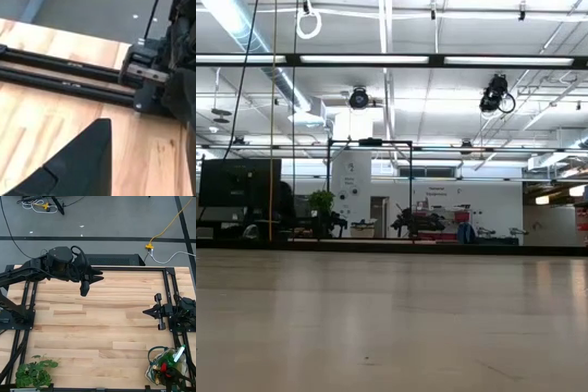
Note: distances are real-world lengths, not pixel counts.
From the spot at pixel column 28, row 102 to the spot at pixel column 51, row 173 it is 620 millimeters.
From the spot at pixel column 93, row 4 to the spot at pixel column 19, row 95 it is 1916 millimeters.
From the spot at pixel column 62, row 46 to the spot at pixel column 113, row 99 it is 175 millimeters.
From the camera's viewpoint, the farther of the spot at pixel column 51, row 173 and the spot at pixel column 28, row 102 is the spot at pixel column 28, row 102.
Between the spot at pixel column 19, row 95 and the spot at pixel column 8, row 13, the one more in the foreground is the spot at pixel column 19, row 95.
Comparing the spot at pixel column 93, row 4 and the spot at pixel column 62, row 46, the more distant object is the spot at pixel column 93, row 4.
The camera sees the spot at pixel column 113, row 99 at a depth of 696 millimeters.
